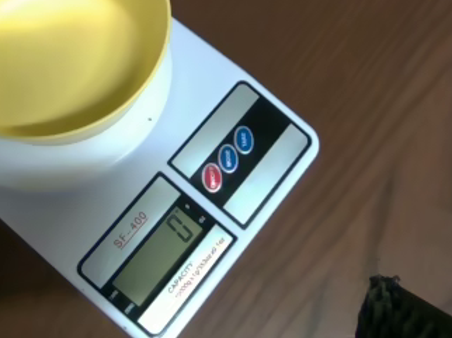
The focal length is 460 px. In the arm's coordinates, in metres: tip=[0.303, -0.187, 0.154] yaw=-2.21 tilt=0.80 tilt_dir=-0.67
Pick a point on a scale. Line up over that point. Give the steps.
Scale: pixel (44, 201)
Where the gripper would land: (161, 313)
Gap right in the image ~ -0.063 m
Gap up in the image ~ 0.056 m
Image right, in the arm's axes = (cos(yaw), sin(yaw)) = (cos(-2.21), sin(-2.21)) = (-0.597, -0.803)
Image up, in the arm's axes = (-sin(yaw), cos(yaw)) = (0.803, -0.597)
Move = gap right * image right + gap up * image up = -0.063 * (-0.597, -0.803) + 0.056 * (0.803, -0.597) = (0.083, 0.017) m
Target = tip + move = (0.303, -0.187) + (0.083, 0.017) = (0.386, -0.170) m
Length of the move = sqrt(0.083**2 + 0.017**2) = 0.085 m
Lined up before moving (within 0.02 m)? 0.085 >= 0.02, so no
